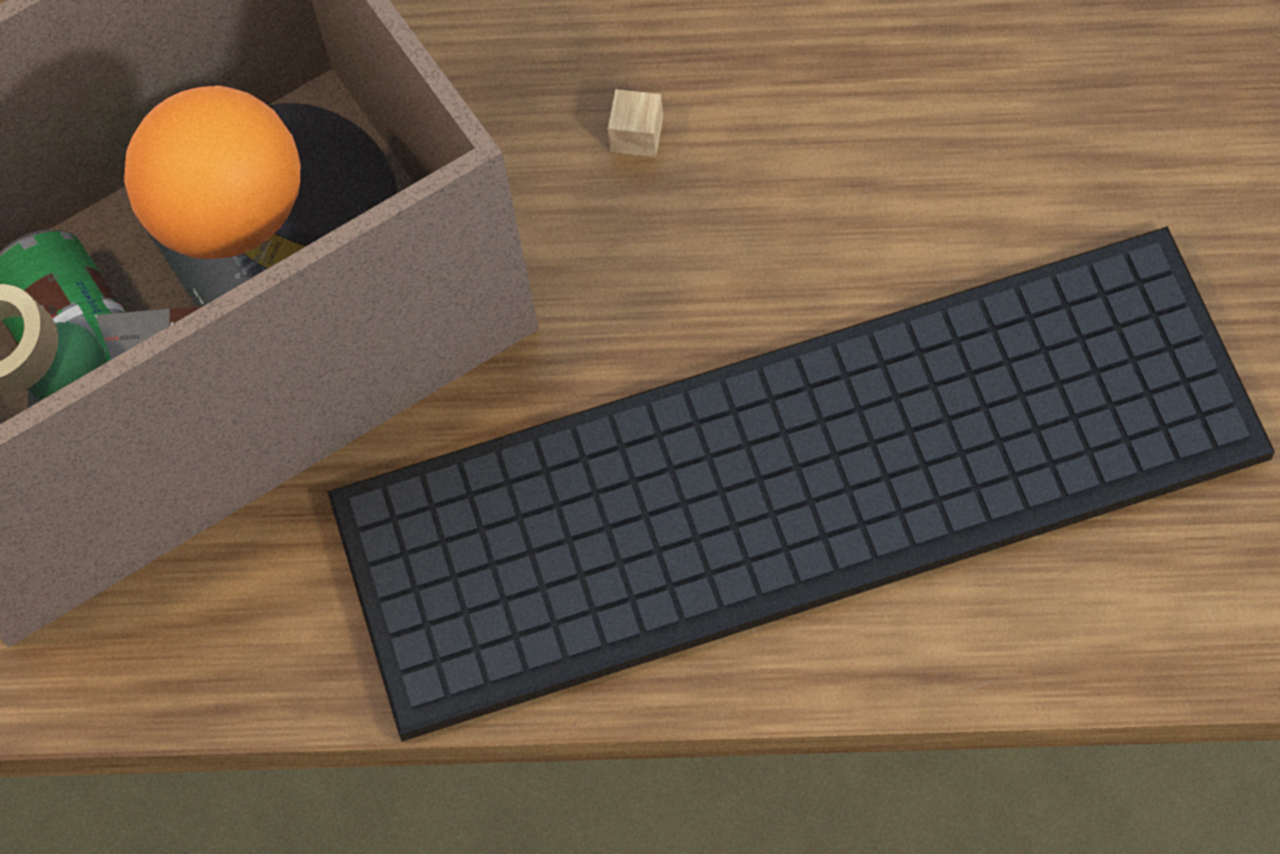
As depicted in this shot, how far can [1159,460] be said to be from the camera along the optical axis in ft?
3.987

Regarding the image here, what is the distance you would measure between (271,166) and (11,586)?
0.232 m

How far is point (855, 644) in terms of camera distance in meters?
1.203

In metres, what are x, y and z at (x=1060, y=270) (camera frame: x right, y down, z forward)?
(0.207, -0.077, 1.264)

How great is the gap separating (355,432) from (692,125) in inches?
9.46

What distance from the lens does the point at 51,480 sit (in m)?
1.130

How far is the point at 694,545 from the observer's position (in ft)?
3.972

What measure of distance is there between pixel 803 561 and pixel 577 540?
107mm

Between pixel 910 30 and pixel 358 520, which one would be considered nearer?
pixel 358 520

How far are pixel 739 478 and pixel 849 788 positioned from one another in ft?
2.291

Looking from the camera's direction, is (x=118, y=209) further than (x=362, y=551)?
Yes

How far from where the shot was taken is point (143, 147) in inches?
44.54

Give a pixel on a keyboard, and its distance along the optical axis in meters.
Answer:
[791, 480], 1.222 meters

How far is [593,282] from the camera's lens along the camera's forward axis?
129.3 centimetres

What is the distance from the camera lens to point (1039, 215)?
129.4cm

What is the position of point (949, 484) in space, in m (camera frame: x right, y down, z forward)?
(0.146, 0.027, 1.216)

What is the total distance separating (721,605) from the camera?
3.938 feet
